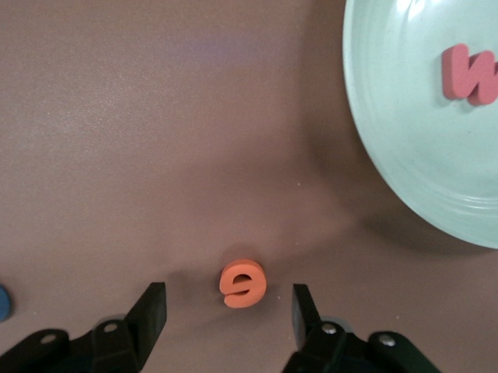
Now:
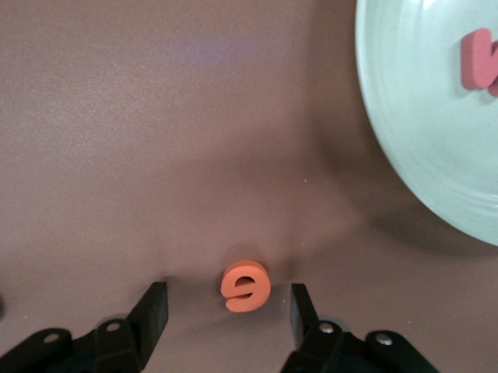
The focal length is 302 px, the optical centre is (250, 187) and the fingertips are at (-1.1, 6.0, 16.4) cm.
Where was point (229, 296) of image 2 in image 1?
[227, 293]
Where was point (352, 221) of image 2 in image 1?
[343, 222]
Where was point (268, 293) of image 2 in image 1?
[264, 290]
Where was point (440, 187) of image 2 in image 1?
[424, 190]
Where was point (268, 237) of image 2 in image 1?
[264, 237]
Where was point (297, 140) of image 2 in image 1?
[291, 146]
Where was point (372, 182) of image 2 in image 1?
[361, 185]
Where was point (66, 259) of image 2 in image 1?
[73, 258]
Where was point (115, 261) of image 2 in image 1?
[119, 260]
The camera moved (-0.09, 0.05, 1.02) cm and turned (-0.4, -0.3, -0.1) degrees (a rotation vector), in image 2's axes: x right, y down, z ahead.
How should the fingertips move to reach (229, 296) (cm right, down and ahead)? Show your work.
Match in image 1: (227, 293)
Lens distortion: small
With the camera's turn undone = (227, 293) rotated by (0.4, 0.3, 0.1) degrees = (228, 291)
Shift in y = 291 - 296 = -5 px, too small to triangulate
Estimated depth ~ 15.6 cm
Right of the camera = (x - centre x) * depth / focal length = (229 - 250) * 15.6 / 302 = -1.1 cm
Down from the camera = (y - centre y) * depth / focal length = (296 - 187) * 15.6 / 302 = 5.6 cm
From the fingertips = (right, down, depth) - fingertips = (-1.1, 5.6, 15.6) - (-1.1, 6.0, 16.4) = (0.0, -0.4, -0.8) cm
Between the fingers? yes
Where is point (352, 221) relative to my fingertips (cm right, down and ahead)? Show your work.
Match in image 1: (343, 222)
Lens distortion: small
With the camera's turn undone = (343, 222) rotated by (0.4, 0.3, 0.1) degrees = (345, 220)
Shift in x = 345 - 352 = -7 px, too small to triangulate
Estimated depth ~ 15.8 cm
Right of the camera = (x - centre x) * depth / focal length = (352 - 250) * 15.8 / 302 = 5.3 cm
Down from the camera = (y - centre y) * depth / focal length = (221 - 187) * 15.8 / 302 = 1.8 cm
From the fingertips = (right, down, depth) - fingertips = (5.3, 1.8, 15.8) - (-1.1, 6.0, 16.4) = (6.4, -4.2, -0.6) cm
Between the fingers? no
